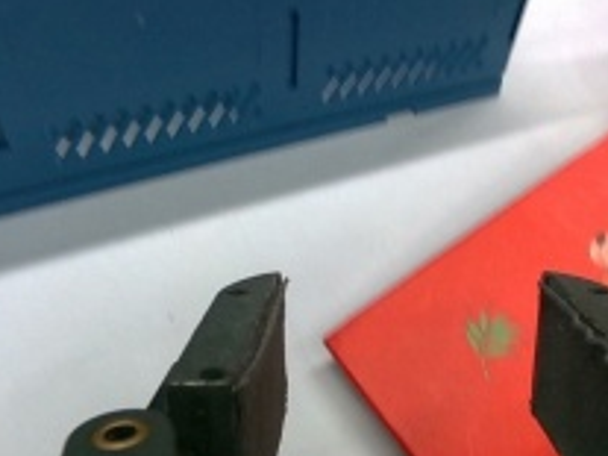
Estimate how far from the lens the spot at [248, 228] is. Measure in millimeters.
190 millimeters
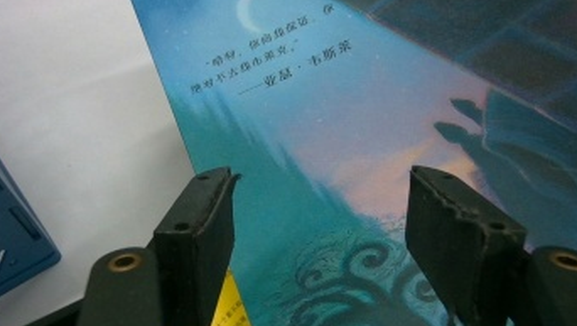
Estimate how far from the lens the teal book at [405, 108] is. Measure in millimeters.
149 millimeters
